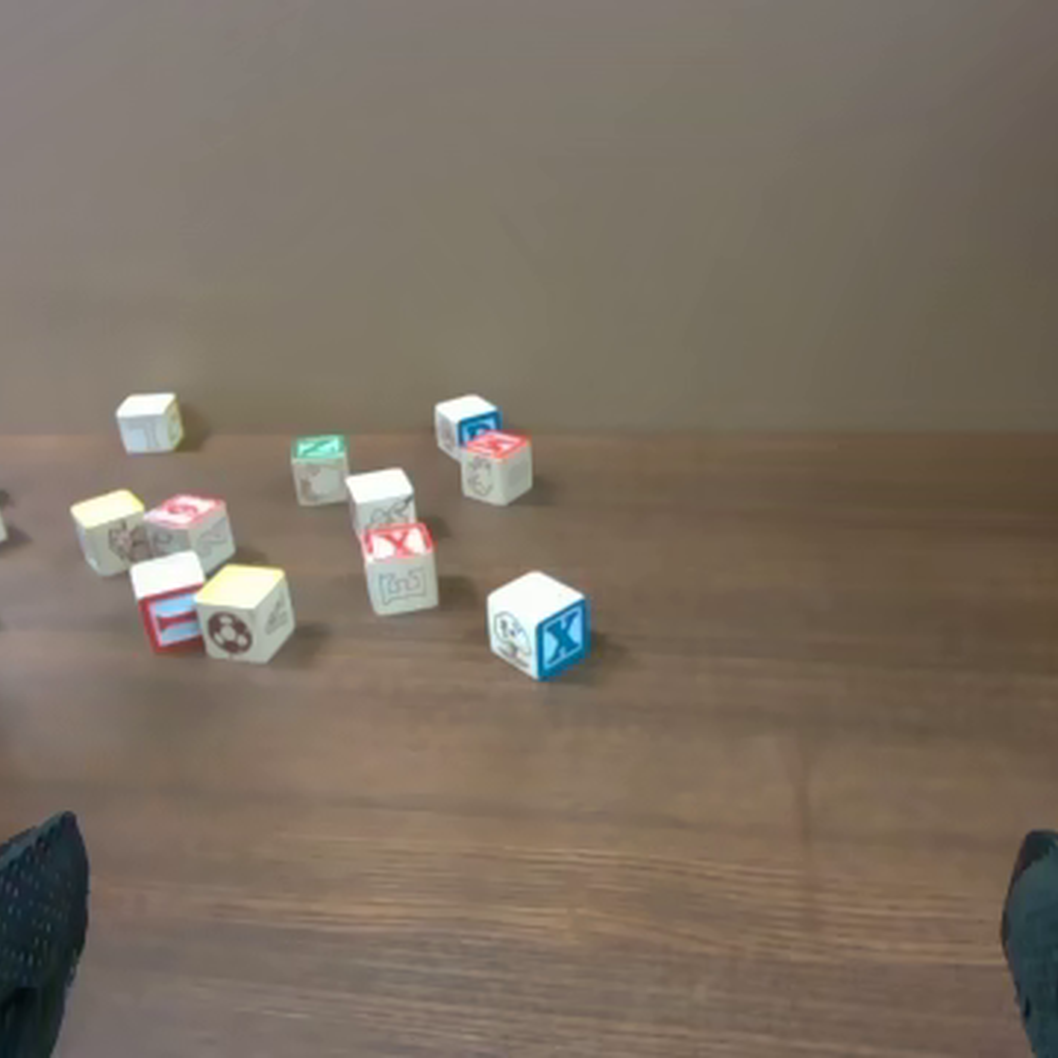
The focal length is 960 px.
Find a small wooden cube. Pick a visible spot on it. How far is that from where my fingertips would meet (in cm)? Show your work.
Where the fingertips would meet: pixel (544, 877), depth ≈ 9.5 cm
Small wooden cube: pixel (245, 603), depth ≈ 41.2 cm
Ahead = object depth - fingertip depth = 41.2 - 9.5 = 31.7 cm
Right of the fingertips ≈ -13.0 cm
Down from the fingertips ≈ -0.1 cm
Straight-line distance = √(ahead² + right² + down²) = √(31.7² + (-13.0)² + (-0.1)²) = 34.3 cm
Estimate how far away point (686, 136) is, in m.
0.540
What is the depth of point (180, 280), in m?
0.606
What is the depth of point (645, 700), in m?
0.389
